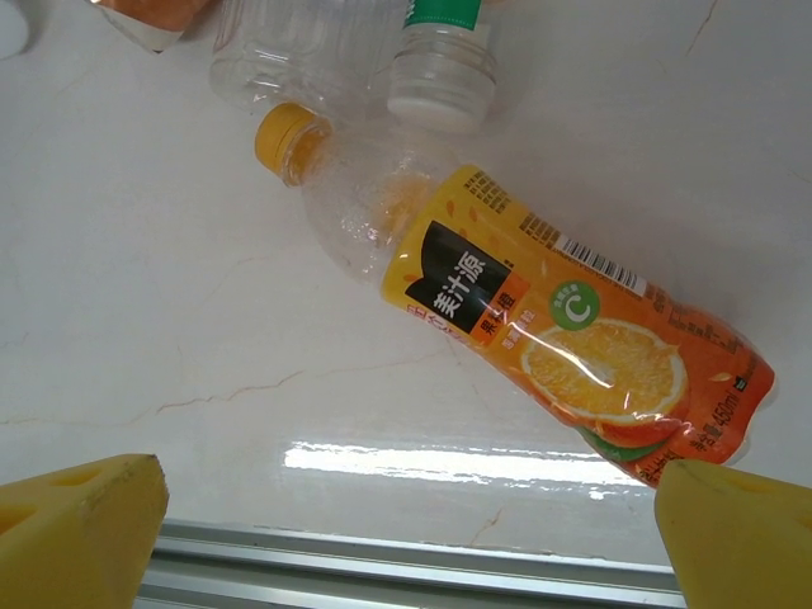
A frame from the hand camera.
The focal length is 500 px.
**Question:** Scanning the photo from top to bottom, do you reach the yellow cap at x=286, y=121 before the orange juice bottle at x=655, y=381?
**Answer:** Yes.

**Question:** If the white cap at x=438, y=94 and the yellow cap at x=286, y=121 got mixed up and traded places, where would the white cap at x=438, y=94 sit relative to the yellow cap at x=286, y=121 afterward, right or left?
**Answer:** Left.

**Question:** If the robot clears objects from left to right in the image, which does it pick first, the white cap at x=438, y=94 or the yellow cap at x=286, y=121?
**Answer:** The yellow cap.

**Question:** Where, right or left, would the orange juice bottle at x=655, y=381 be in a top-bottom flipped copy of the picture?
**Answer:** Right.

